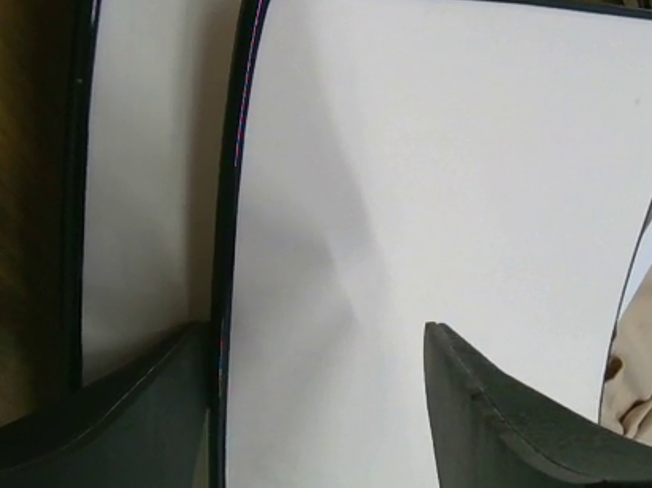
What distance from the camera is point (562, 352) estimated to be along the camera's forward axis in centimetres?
26.4

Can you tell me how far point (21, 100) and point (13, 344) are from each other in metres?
0.057

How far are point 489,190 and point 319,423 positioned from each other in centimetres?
8.6

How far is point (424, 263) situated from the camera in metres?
0.181

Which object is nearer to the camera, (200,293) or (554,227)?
(200,293)

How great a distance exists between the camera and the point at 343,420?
0.590 ft

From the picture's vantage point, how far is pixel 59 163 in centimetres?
14.3

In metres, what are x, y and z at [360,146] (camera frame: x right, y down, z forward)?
(0.008, -0.023, 0.149)

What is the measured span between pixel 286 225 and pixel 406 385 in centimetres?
8.2

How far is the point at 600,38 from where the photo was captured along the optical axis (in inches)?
7.65

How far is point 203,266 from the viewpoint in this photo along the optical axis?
14.2 centimetres

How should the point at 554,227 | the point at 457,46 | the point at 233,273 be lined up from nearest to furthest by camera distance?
the point at 233,273 → the point at 457,46 → the point at 554,227

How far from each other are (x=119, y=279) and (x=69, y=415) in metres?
0.045

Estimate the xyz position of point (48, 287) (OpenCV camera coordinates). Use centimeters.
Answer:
(-6.7, 1.1, 15.0)

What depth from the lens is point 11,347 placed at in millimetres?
148

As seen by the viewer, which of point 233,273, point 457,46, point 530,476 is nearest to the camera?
point 530,476

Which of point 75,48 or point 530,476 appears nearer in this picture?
point 530,476

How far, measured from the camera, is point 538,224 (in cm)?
21.5

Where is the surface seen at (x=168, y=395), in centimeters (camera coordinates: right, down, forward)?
(-2.9, 2.8, 11.5)

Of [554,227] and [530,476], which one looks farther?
[554,227]

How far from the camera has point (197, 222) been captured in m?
0.138

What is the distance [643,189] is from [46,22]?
228mm
